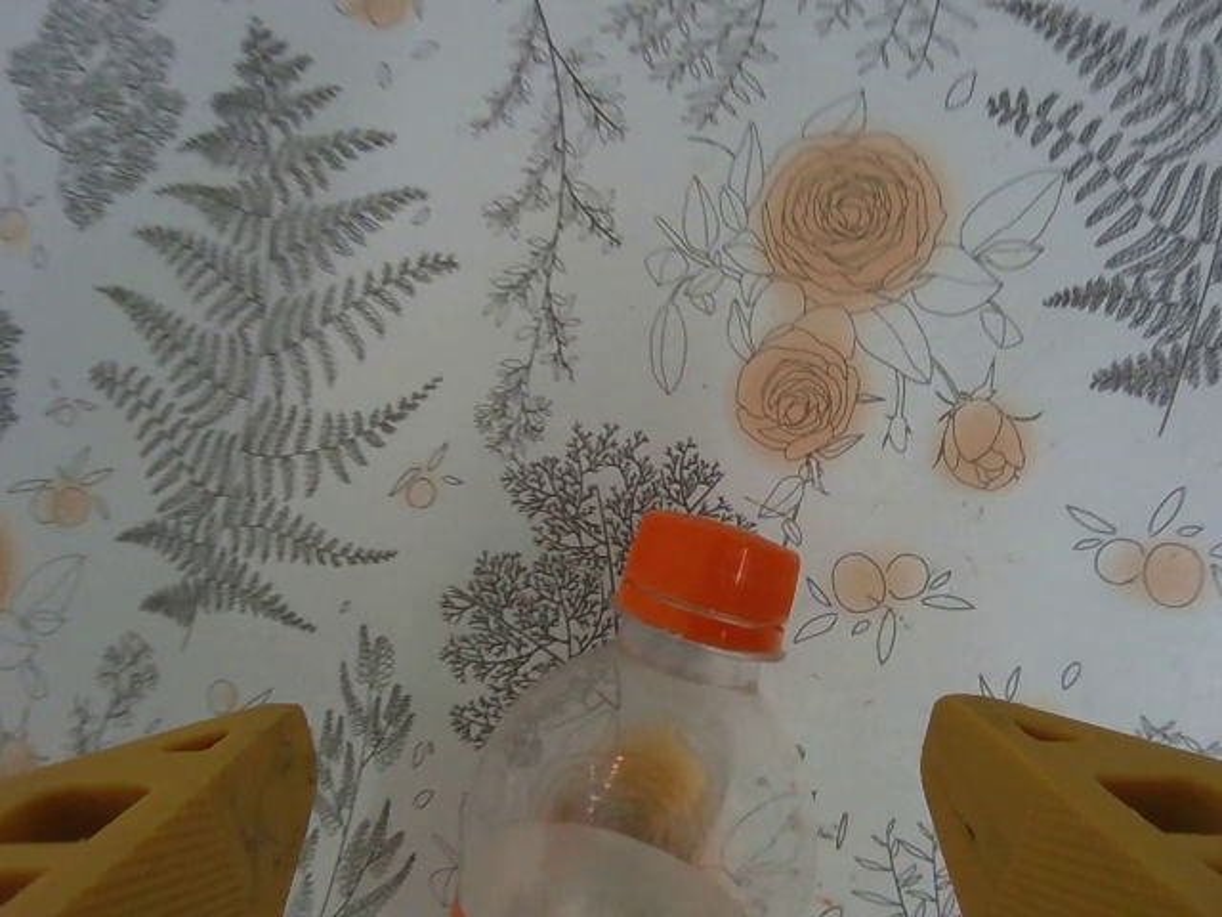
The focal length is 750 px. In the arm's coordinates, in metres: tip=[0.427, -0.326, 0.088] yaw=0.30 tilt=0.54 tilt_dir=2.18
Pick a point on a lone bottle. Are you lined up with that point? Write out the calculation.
Lone bottle: pixel (640, 803)
Spot straight below the gripper: (680, 639)
Gap right in the image ≈ -0.008 m
Gap up in the image ≈ -0.034 m
Image right, in the arm's axes = (cos(yaw), sin(yaw)) = (cos(0.30), sin(0.30)) = (0.955, 0.296)
Image up, in the arm's axes = (-sin(yaw), cos(yaw)) = (-0.296, 0.955)
Move = gap right × image right + gap up × image up = -0.008 × (0.955, 0.296) + (-0.034) × (-0.296, 0.955) = (0.002, -0.035) m
Goal = tip + move = (0.427, -0.326) + (0.002, -0.035) = (0.429, -0.361) m
Distance to move = √(0.002² + (-0.035)²) = 0.035 m
Lined up (within 0.02 m)? 0.035 ≥ 0.02, so no
